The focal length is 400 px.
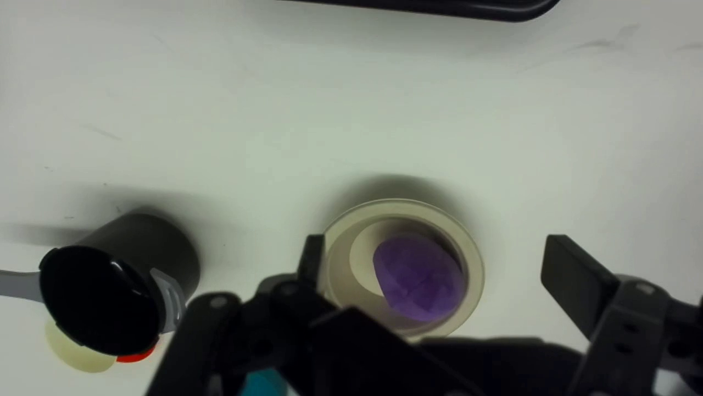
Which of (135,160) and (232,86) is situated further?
(135,160)

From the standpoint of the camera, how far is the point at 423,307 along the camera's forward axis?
330 millimetres

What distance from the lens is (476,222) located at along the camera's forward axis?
1.243 feet

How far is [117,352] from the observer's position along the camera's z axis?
0.364m

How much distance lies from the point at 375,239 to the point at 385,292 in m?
0.062

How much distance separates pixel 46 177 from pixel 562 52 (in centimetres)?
48.8

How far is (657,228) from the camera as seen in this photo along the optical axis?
0.364 metres

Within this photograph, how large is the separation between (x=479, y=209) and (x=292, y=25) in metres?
0.230

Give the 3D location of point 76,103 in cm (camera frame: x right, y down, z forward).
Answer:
(-25.5, -8.9, 37.1)

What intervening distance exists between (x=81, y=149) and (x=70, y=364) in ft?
0.790

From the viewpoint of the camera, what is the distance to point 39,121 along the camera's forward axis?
1.250 feet

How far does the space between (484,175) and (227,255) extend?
0.268 m

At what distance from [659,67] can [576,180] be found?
0.340ft

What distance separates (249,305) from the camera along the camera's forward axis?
4.57 inches

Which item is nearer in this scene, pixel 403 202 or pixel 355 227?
pixel 403 202

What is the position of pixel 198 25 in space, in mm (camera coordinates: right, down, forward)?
(-129, -145, 335)

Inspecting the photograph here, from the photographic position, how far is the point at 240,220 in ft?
1.318

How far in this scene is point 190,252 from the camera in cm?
40.5

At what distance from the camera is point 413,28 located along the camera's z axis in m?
0.320

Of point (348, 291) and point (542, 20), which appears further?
point (348, 291)

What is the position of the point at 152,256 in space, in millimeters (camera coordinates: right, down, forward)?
(-175, 49, 350)
